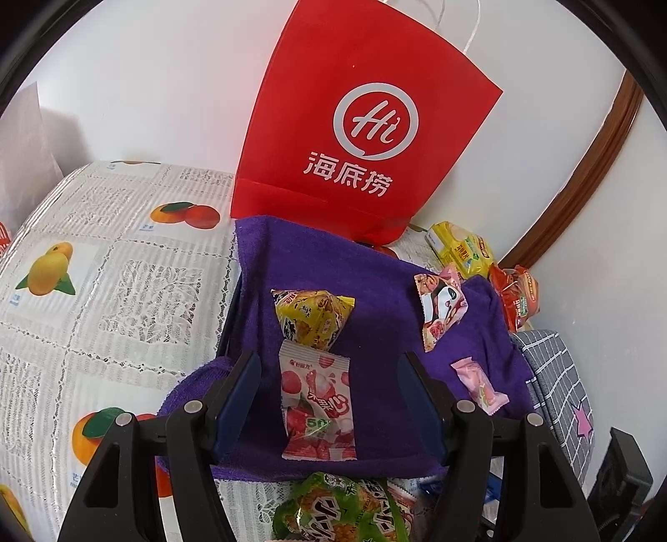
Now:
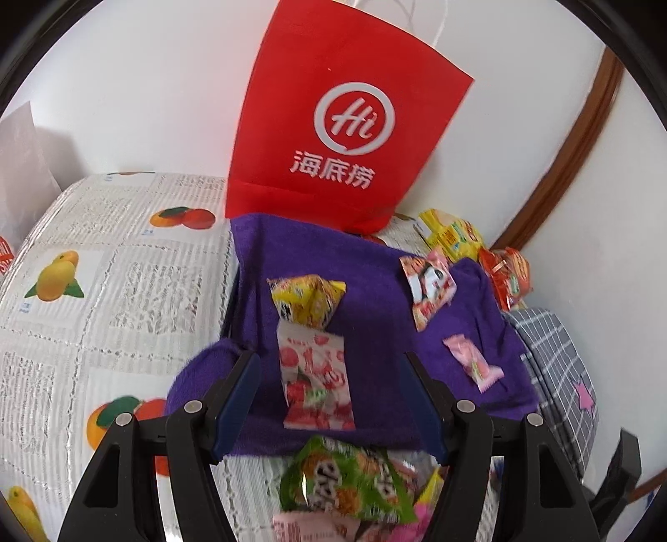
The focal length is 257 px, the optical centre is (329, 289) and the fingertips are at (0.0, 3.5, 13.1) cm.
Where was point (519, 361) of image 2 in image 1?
[524, 386]
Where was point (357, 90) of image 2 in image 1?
[381, 91]
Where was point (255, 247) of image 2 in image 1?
[260, 253]
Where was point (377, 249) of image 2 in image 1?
[390, 262]
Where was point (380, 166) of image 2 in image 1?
[398, 174]
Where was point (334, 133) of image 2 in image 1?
[353, 135]
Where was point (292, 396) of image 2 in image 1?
[293, 425]
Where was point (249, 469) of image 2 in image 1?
[241, 493]
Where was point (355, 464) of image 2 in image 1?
[355, 500]
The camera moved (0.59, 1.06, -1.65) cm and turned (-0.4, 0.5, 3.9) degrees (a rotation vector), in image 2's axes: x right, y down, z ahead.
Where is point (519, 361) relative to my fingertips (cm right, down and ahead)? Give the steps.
In image 1: (524, 386)
Lens distortion: too large to triangulate
Depth by eye ~ 24.1 cm
Right of the camera ~ 23.3 cm
Down from the camera ~ 8.8 cm
Offset = (right, down, depth) - fingertips = (23.3, 8.8, 24.1) - (0.0, 3.5, 13.1) = (23.3, 5.3, 11.0) cm
Between the fingers? no
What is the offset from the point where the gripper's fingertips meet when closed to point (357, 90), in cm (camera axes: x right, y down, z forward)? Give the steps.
In image 1: (381, 91)
Lens distortion: too large to triangulate
Depth by eye ~ 18.9 cm
Right of the camera ~ 2.7 cm
Down from the camera ~ -18.9 cm
Offset = (right, down, depth) - fingertips = (2.7, -18.9, 18.9) - (0.0, 3.5, 13.1) = (2.7, -22.4, 5.8) cm
Between the fingers? no
